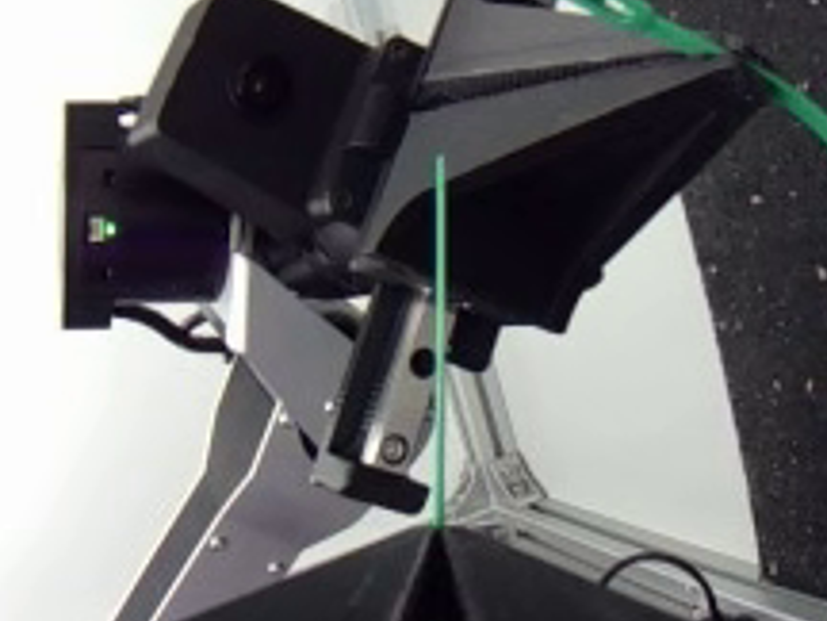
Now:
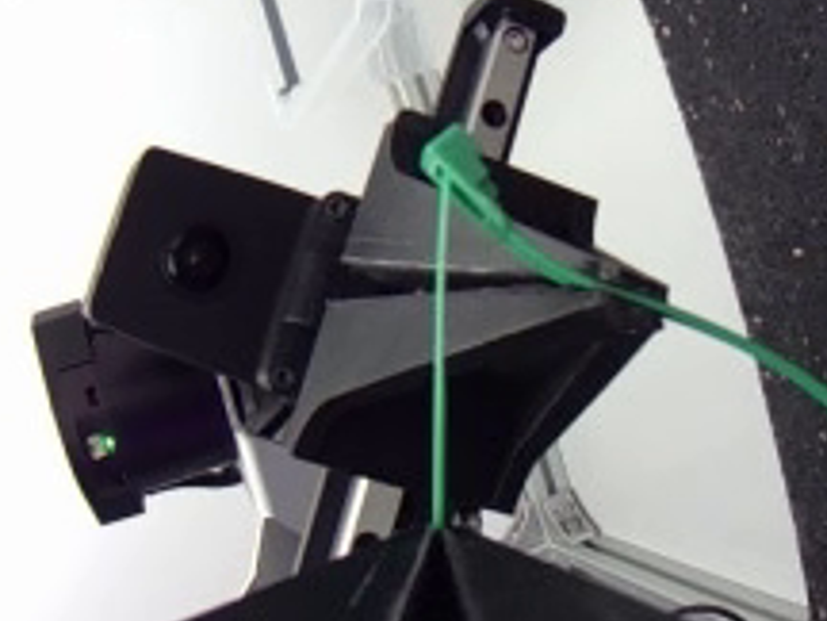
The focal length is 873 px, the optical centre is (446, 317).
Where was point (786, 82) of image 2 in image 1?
[750, 32]
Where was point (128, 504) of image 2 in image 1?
moved
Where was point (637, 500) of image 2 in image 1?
[584, 463]
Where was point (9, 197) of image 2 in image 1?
out of view
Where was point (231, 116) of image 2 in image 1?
hidden
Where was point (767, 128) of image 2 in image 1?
hidden
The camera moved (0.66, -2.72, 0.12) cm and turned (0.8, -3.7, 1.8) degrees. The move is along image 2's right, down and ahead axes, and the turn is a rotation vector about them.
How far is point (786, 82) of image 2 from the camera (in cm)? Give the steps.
Match in image 1: (750, 32)
Lens distortion: too large to triangulate
Depth ≈ 37.8 cm
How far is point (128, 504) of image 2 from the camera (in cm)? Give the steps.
Match in image 1: it moved, so can't triangulate
Depth ≈ 24.9 cm
